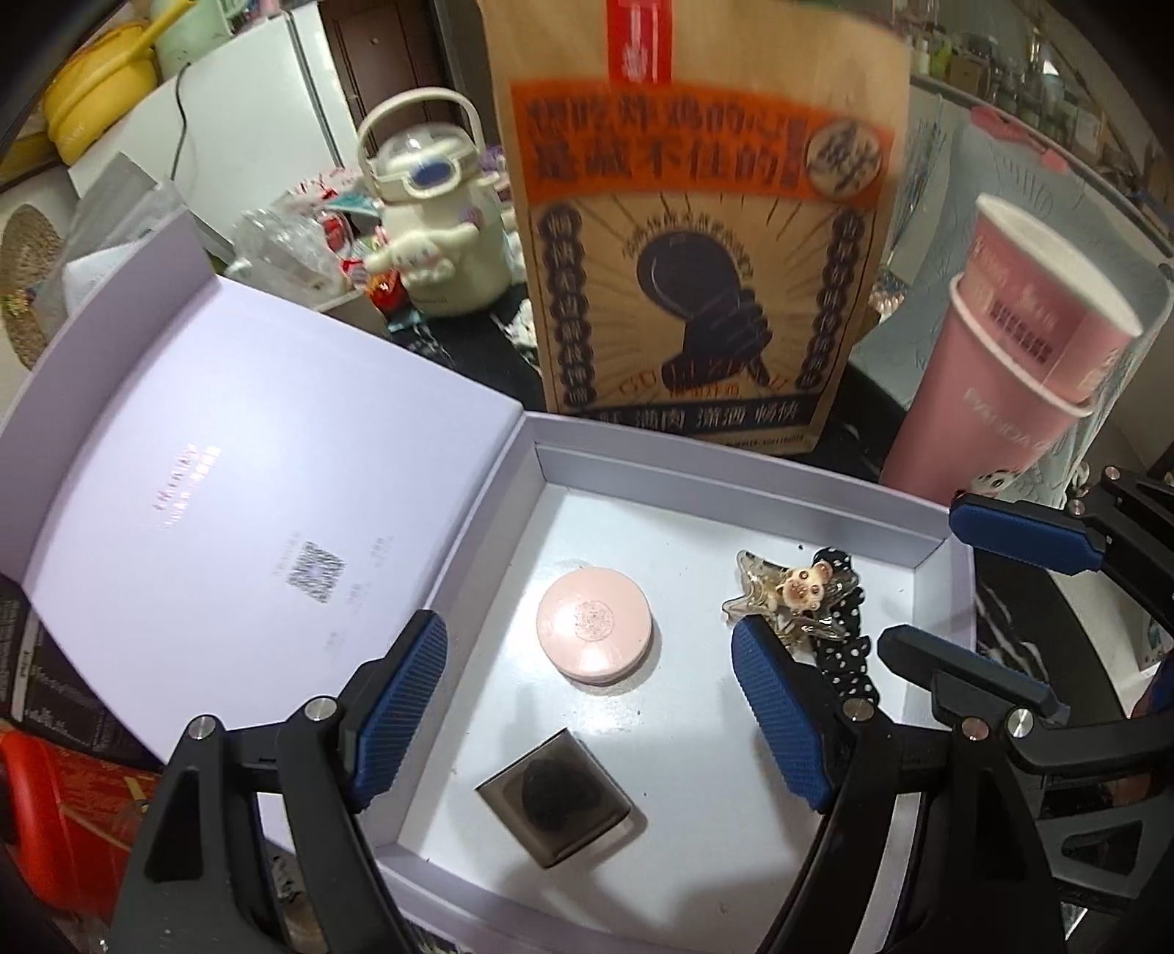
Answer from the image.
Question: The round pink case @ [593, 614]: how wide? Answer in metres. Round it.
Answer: About 0.05 metres across.

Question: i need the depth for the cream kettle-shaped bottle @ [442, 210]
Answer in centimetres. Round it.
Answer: Close to 26 centimetres.

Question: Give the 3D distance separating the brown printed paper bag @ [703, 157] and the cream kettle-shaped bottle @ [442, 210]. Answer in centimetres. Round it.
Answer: 22 centimetres

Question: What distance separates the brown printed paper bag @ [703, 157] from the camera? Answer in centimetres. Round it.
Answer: It's 11 centimetres away.

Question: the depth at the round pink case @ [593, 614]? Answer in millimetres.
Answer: Looks like 187 millimetres.

